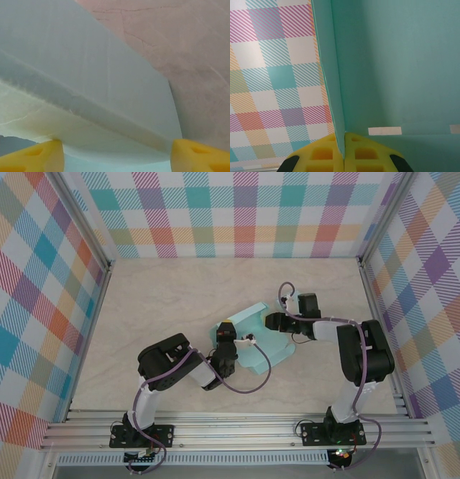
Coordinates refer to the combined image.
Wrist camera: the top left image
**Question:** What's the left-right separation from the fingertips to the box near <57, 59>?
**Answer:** 0.7 in left.

